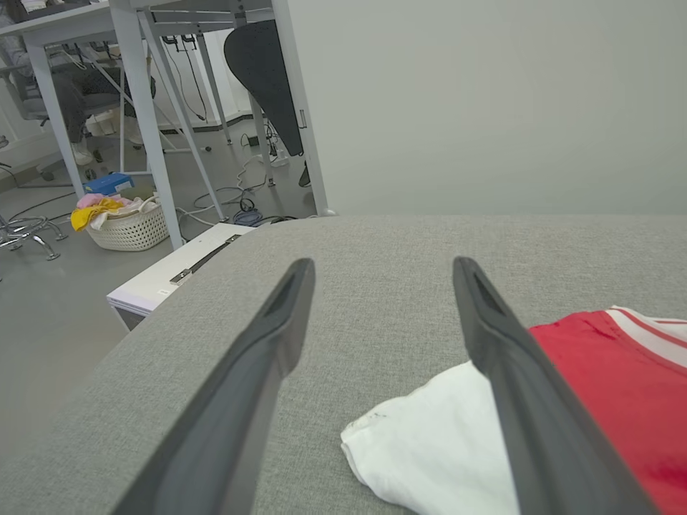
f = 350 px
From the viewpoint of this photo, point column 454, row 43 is 0.515 m away.
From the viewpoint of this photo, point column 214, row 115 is 2.772 m away.
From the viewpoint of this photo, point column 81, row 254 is 1.418 m away.
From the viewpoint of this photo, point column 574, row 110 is 0.513 m away.
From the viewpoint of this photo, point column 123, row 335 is 0.951 m away.
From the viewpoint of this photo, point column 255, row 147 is 2.403 m away.
